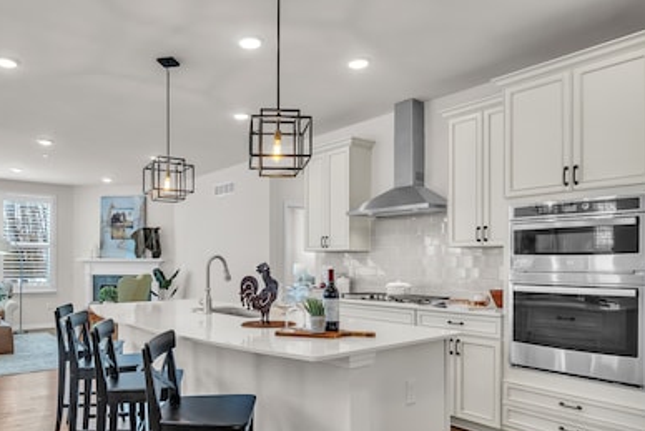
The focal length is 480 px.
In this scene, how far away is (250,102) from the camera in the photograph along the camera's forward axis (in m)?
4.62

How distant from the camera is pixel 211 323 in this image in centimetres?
264

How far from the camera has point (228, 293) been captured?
711 centimetres

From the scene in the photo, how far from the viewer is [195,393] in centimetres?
279

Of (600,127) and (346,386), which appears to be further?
(600,127)

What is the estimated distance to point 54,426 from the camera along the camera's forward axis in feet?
11.0

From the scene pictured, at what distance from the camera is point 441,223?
4.51 m

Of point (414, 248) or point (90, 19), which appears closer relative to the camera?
point (90, 19)

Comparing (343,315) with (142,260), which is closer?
(343,315)

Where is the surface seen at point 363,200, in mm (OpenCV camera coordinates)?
(397, -133, 5123)

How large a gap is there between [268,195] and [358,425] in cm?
498

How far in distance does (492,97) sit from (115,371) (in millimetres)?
3335

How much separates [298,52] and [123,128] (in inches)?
107

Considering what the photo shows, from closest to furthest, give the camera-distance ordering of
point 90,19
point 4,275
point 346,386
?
point 346,386
point 90,19
point 4,275

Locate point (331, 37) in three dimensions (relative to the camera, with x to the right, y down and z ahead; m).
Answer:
(0.04, -1.16, 3.38)

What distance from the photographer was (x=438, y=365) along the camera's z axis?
2.40 meters

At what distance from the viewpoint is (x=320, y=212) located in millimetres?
5269

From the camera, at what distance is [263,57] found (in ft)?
12.0

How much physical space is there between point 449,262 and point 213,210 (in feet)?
14.6

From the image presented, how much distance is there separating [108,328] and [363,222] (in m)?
3.07

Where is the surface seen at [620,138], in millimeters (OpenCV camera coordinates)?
(1692, -416, 3060)

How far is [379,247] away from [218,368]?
274cm

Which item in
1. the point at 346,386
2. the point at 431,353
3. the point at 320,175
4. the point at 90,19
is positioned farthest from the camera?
the point at 320,175
